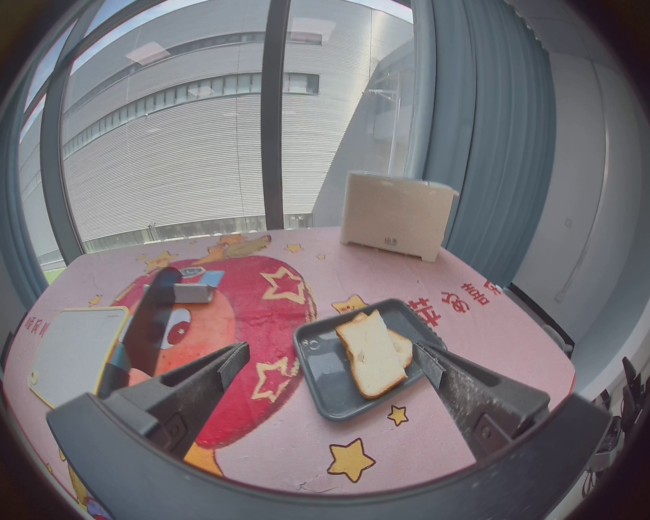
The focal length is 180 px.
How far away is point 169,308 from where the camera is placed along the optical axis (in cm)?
18.6

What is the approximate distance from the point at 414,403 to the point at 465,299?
21.8 centimetres

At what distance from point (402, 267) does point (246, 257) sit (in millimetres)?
311

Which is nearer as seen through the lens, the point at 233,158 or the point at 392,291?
the point at 392,291

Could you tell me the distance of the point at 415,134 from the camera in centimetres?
56.0

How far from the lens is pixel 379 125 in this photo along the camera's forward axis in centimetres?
63.0

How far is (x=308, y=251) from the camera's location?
0.37 metres

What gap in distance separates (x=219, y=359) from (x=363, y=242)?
0.35 meters

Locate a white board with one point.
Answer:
[70,348]

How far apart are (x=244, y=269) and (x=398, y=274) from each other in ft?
0.92

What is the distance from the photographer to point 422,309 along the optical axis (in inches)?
9.37

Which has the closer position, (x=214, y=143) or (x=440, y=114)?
(x=440, y=114)

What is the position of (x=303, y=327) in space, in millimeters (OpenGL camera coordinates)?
(-24, -74, -190)

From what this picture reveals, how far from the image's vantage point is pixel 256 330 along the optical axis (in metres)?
0.20

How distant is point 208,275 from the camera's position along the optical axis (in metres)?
0.28

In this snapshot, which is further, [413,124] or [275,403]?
[413,124]

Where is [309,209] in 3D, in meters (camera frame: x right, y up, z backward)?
(-0.068, 0.229, -0.778)

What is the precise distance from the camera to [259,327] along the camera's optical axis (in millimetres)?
201
